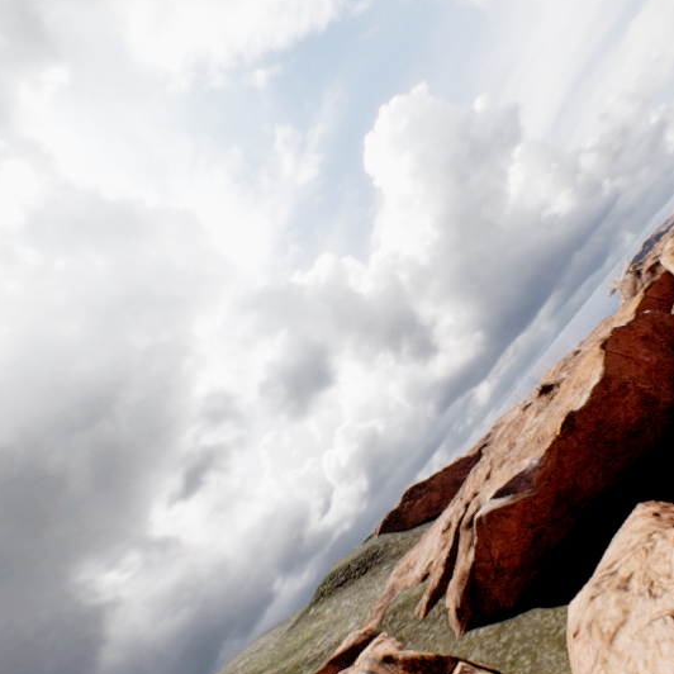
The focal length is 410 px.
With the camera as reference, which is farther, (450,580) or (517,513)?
(450,580)

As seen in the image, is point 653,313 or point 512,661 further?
point 653,313

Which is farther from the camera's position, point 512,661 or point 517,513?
point 517,513

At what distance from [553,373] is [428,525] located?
35176mm

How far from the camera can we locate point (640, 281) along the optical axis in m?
72.5

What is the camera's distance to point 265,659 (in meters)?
54.5

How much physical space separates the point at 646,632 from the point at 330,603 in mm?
55615

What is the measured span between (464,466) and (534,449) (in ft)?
141

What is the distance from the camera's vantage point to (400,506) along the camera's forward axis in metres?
74.2

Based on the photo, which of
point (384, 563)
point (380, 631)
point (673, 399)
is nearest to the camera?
point (673, 399)

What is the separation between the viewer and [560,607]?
22.3 metres

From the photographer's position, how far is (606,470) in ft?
101

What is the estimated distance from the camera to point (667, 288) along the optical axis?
56.8 meters

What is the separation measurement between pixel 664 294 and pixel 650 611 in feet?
193

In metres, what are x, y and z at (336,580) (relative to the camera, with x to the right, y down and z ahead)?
(0.13, 39.93, 64.06)

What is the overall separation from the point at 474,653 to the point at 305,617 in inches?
1825

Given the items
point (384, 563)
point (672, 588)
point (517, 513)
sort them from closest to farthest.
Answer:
point (672, 588) < point (517, 513) < point (384, 563)

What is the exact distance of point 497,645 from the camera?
76.4 ft

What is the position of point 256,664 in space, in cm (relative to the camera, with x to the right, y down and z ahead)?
(-1096, 4564, 5466)

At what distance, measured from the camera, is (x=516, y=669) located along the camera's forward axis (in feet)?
66.7

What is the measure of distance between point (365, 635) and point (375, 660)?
20.5 meters

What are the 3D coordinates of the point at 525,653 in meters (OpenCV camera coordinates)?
(10.46, 17.55, 20.98)

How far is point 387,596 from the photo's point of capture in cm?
4304
